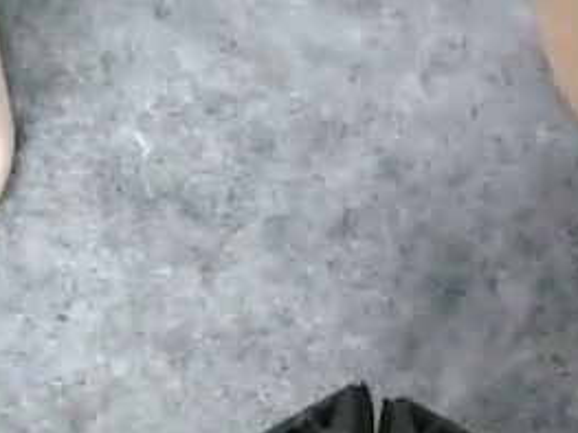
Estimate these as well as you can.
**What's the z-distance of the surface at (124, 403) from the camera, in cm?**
Depth: 15.5 cm.

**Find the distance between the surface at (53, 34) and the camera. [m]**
Approximately 0.166 m.

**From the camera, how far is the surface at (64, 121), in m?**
It's roughly 0.163 m from the lens.

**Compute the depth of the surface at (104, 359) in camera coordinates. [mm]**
The surface at (104, 359) sits about 157 mm away.

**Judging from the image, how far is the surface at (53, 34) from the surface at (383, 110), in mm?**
The distance is about 54 mm.

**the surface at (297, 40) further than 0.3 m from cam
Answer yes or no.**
No

